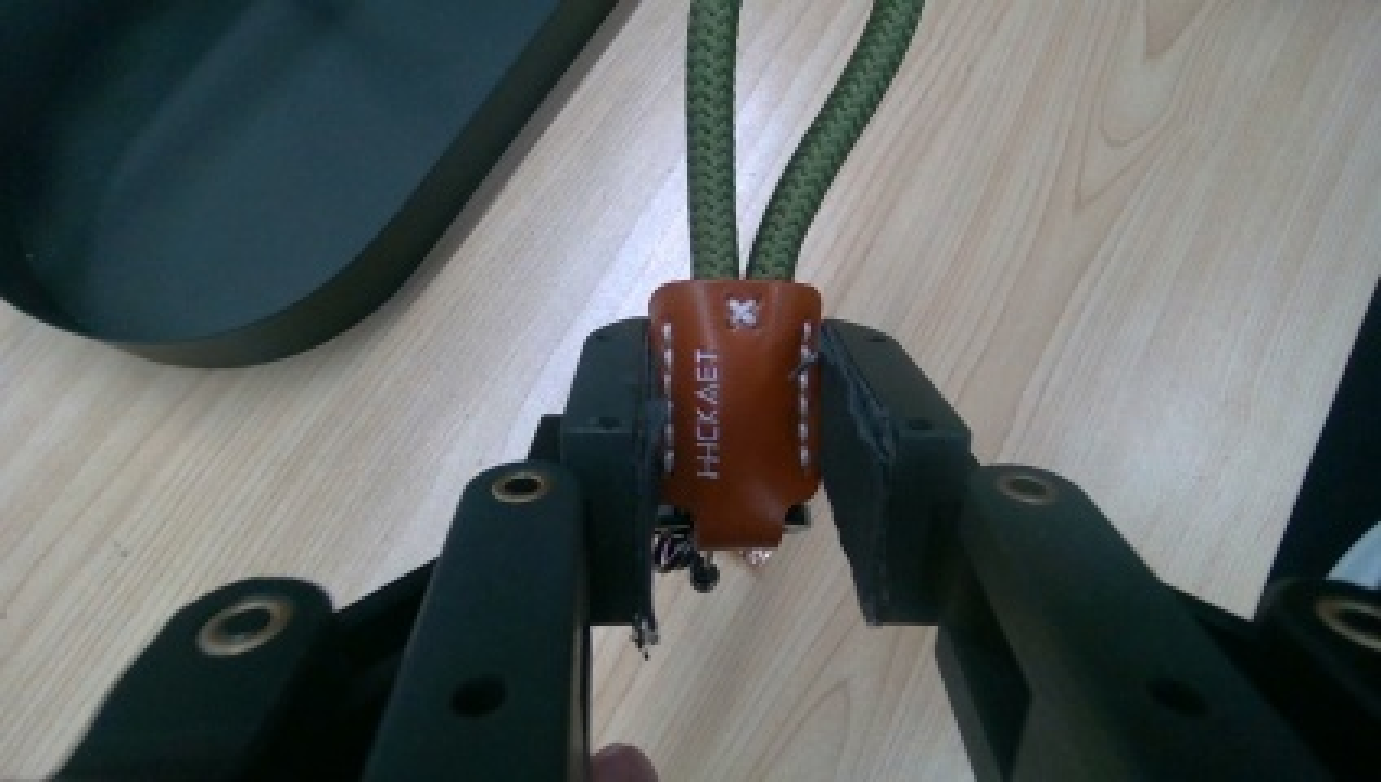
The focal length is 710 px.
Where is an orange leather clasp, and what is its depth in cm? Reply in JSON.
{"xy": [734, 327], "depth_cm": 9.9}
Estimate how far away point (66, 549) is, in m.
0.216
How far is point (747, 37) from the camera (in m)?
0.258
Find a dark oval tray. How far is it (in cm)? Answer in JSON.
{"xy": [252, 144], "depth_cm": 24.6}
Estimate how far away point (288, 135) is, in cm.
24.7
